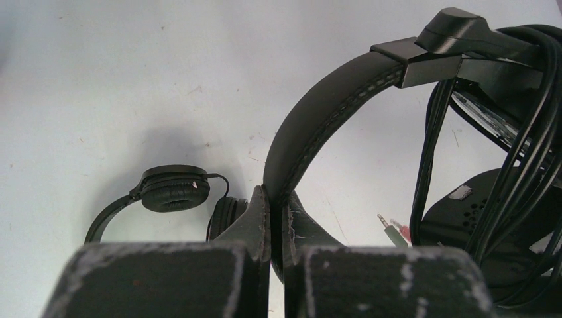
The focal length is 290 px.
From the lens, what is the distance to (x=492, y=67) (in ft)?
0.366

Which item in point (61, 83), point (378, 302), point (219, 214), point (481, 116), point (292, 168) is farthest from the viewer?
point (61, 83)

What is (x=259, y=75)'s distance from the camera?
36.7cm

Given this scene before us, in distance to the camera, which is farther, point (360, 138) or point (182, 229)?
point (360, 138)

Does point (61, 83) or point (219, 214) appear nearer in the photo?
point (219, 214)

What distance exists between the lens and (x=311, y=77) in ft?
1.238

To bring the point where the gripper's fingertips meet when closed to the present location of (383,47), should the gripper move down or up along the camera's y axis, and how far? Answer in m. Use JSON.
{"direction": "up", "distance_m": 0.061}

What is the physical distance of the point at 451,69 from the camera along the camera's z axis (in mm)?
108

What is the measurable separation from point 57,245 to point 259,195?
1.027 feet

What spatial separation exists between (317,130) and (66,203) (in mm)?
342

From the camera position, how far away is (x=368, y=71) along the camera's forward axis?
4.02 inches

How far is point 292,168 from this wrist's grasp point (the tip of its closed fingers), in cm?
4.5

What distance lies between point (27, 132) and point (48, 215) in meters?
0.099

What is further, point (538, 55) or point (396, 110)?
point (396, 110)

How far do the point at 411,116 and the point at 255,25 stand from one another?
0.802ft

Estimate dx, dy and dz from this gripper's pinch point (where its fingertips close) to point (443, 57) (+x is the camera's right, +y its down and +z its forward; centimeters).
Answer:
(6.1, -5.5, -4.6)

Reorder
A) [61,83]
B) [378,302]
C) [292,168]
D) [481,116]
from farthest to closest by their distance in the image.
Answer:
1. [61,83]
2. [481,116]
3. [292,168]
4. [378,302]

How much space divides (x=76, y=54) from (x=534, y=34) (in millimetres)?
422

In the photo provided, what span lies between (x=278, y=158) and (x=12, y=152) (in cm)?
36.4

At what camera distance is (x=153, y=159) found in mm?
338

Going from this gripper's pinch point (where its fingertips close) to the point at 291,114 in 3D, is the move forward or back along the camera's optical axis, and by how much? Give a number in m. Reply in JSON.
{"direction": "back", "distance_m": 0.034}

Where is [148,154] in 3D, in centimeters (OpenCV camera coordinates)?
(-16.0, -0.6, 33.7)

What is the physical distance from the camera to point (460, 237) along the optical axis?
6.58 inches

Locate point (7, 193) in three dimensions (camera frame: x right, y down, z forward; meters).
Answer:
(-0.304, 0.038, 0.312)

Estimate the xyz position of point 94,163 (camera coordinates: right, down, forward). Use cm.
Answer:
(-21.9, 0.4, 32.8)

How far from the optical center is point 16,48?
0.330 metres

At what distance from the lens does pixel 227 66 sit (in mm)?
363
